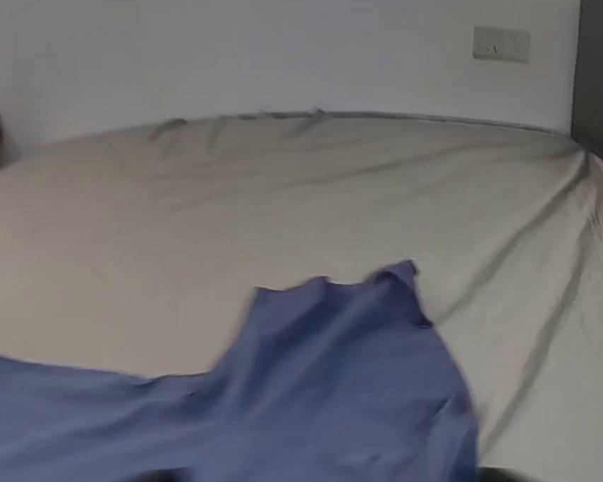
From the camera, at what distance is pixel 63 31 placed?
1238mm

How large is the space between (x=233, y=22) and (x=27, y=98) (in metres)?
0.97

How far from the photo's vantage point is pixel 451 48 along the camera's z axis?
3.478ft

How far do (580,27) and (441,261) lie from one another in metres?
1.04

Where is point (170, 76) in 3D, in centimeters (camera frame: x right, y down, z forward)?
(-44.9, -57.4, 127.6)

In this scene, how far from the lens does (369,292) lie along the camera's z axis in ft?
1.14

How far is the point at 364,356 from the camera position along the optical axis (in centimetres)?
29.4

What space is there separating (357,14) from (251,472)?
1.20 metres

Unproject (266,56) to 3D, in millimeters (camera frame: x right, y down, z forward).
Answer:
(-115, -584, 1191)

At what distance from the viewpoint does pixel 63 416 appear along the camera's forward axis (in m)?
0.27

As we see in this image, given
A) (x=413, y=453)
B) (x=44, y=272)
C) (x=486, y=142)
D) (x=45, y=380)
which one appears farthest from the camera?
(x=486, y=142)

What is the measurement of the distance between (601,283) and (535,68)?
959mm

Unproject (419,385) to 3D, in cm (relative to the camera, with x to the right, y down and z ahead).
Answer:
(8.4, 10.2, 26.2)

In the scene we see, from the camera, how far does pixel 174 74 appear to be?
127.1 cm

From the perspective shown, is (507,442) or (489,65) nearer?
(507,442)

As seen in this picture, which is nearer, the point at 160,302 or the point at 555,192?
the point at 160,302

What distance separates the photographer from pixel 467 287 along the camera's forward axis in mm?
363

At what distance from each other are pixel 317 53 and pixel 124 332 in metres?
1.06

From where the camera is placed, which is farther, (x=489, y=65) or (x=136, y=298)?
(x=489, y=65)

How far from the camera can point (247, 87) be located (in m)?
1.25

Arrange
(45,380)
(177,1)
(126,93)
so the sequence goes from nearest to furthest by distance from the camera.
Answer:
(45,380) < (177,1) < (126,93)

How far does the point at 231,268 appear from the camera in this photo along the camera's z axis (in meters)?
0.43

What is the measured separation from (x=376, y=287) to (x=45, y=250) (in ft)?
1.63
